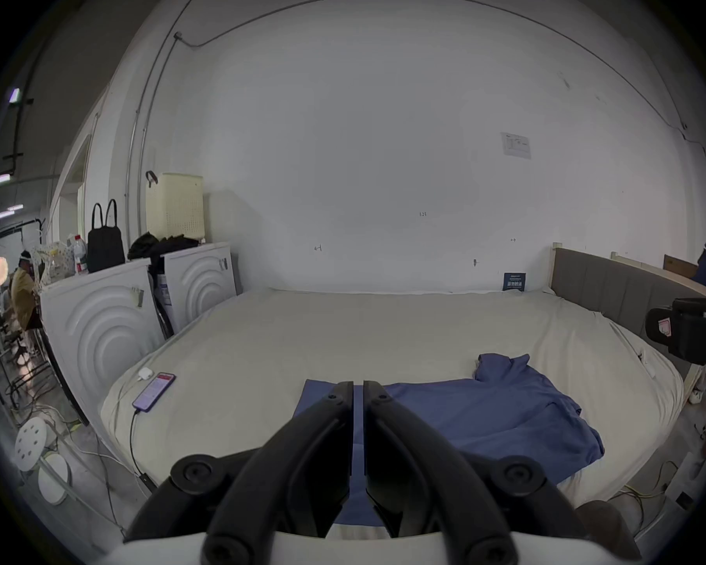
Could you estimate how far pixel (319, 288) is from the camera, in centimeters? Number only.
142.6
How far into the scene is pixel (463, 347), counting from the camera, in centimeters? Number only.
63.2
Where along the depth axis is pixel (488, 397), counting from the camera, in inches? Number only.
16.0
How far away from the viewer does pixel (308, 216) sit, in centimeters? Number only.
132.8
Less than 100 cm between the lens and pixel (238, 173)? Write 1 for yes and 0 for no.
0
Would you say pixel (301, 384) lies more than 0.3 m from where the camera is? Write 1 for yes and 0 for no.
1
